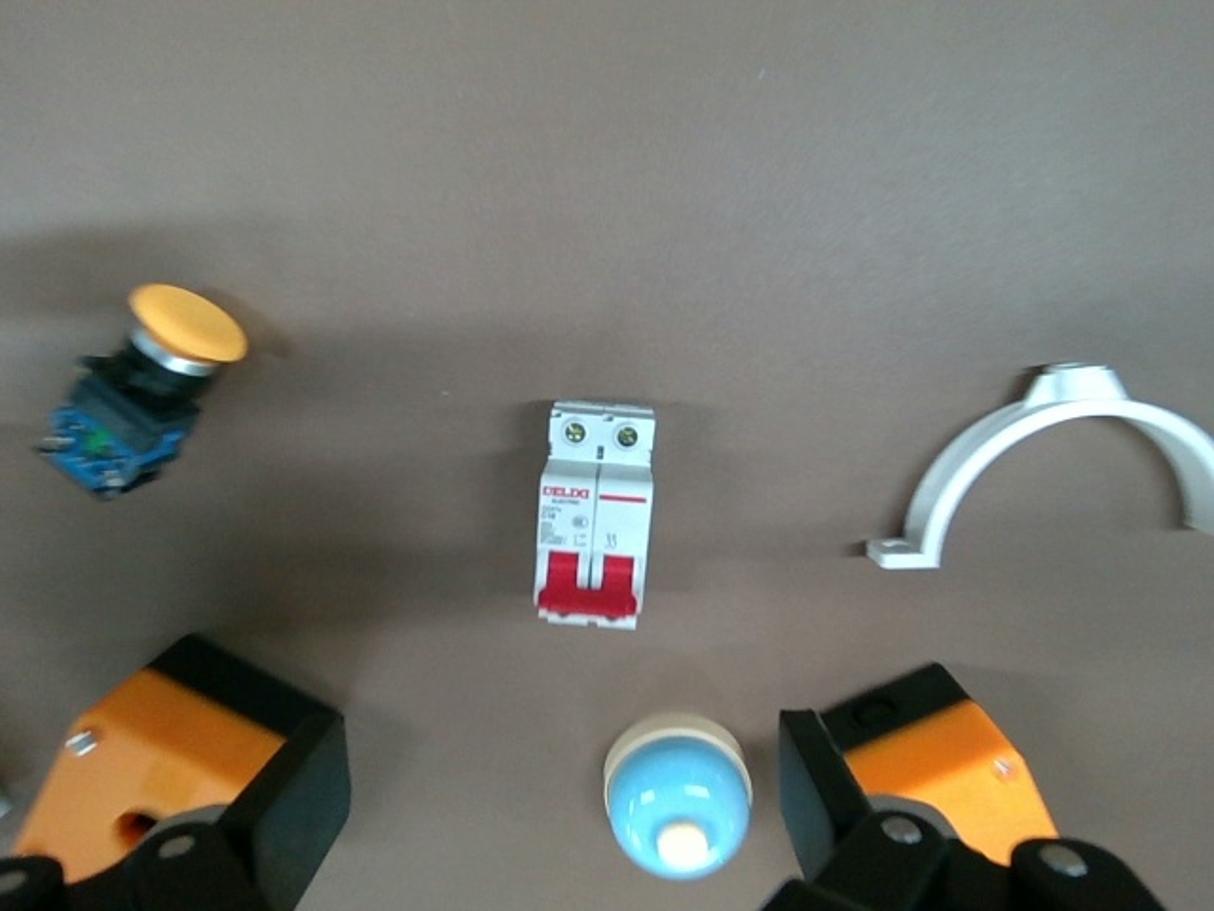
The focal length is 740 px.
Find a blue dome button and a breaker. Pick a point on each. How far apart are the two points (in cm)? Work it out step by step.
Blue dome button: at (678, 794), depth ~ 28.9 cm
Breaker: at (598, 515), depth ~ 23.8 cm
Gap in the image plane ~ 11.9 cm
Depth gap = 28.9 - 23.8 = 5.1 cm
Straight-line distance = sqrt(gap in the image plane**2 + depth gap**2) = sqrt(11.9**2 + 5.1**2) = 12.9 cm
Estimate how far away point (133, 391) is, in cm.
27.0
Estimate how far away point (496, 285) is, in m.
0.28
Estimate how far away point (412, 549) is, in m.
0.31
